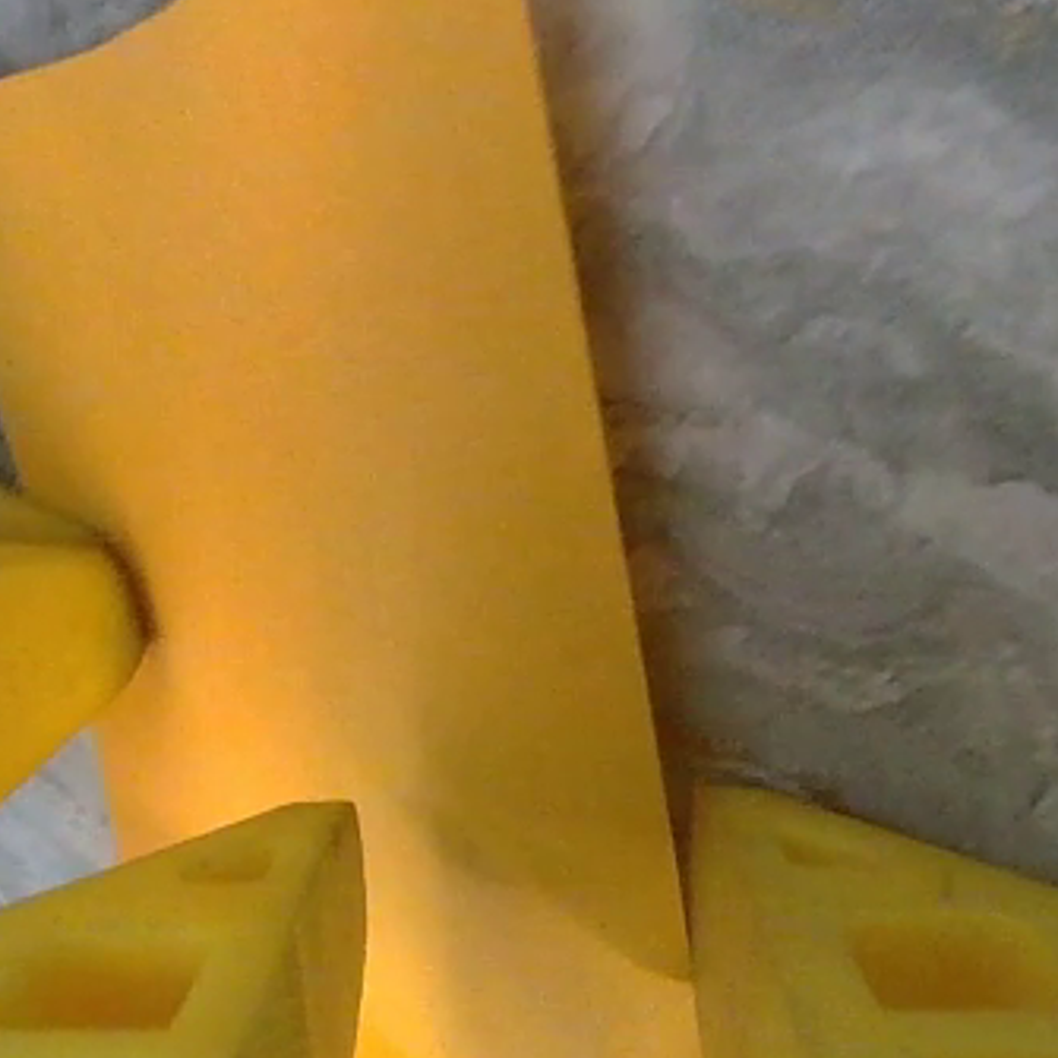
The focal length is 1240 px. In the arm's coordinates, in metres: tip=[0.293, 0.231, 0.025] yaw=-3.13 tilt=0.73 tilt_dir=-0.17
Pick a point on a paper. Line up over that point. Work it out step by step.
Paper: pixel (260, 244)
Going straight down, the gripper lands at: (578, 812)
Gap right in the image: about -0.031 m
Gap up in the image: about 0.042 m
Image right, in the arm's axes = (cos(yaw), sin(yaw)) = (cos(-3.13), sin(-3.13)) = (-1.000, -0.012)
Image up, in the arm's axes = (-sin(yaw), cos(yaw)) = (0.012, -1.000)
Move = gap right * image right + gap up * image up = -0.031 * (-1.000, -0.012) + 0.042 * (0.012, -1.000) = (0.032, -0.042) m
Goal = tip + move = (0.293, 0.231) + (0.032, -0.042) = (0.325, 0.189) m
Length of the move = sqrt(0.032^2 + (-0.042)^2) = 0.053 m
Already lined up (within 0.02 m)? 0.053 >= 0.02, so no
